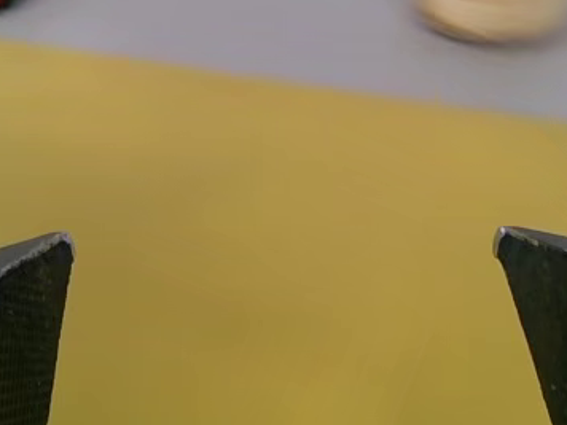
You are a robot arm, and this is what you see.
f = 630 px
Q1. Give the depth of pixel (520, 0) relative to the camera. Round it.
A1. around 39 centimetres

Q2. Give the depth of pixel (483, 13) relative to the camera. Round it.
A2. around 39 centimetres

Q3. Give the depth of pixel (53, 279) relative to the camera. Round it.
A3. around 9 centimetres

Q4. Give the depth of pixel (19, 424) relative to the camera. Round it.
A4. around 7 centimetres

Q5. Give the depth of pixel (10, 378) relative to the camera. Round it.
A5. around 7 centimetres

